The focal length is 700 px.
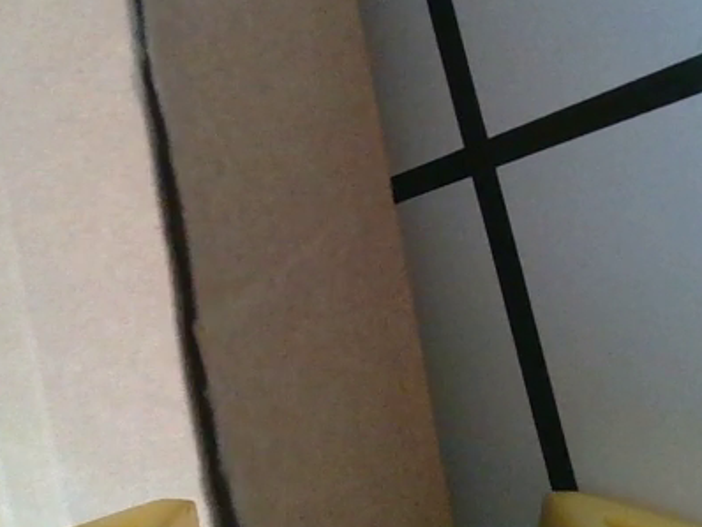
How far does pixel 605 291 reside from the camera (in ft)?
0.277

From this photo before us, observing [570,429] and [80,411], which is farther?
[80,411]

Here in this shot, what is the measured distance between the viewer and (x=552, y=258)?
8.8 centimetres

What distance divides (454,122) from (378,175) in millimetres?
13

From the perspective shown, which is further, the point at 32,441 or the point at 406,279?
the point at 32,441

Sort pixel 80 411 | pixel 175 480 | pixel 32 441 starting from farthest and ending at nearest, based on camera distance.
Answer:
1. pixel 32 441
2. pixel 80 411
3. pixel 175 480

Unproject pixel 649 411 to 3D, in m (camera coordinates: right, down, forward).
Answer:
(0.036, 0.018, 0.082)

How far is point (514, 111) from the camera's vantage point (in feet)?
0.294

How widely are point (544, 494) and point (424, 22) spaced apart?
0.067 metres

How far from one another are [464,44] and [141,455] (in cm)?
12.4

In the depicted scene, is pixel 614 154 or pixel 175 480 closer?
pixel 614 154

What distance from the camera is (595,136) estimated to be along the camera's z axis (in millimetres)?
83

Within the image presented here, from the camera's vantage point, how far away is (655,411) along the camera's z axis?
0.269ft

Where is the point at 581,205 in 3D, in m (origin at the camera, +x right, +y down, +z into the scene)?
(0.028, -0.007, 0.085)

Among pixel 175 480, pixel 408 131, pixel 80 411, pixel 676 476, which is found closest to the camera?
pixel 676 476

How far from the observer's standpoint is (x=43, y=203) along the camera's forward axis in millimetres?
185

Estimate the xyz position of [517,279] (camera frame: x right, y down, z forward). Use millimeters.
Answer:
(22, 2, 92)

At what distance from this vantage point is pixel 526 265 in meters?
0.091

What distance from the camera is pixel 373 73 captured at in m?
0.105

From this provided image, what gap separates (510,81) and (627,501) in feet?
0.180

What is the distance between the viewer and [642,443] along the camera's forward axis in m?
0.083

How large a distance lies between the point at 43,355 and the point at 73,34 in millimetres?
91
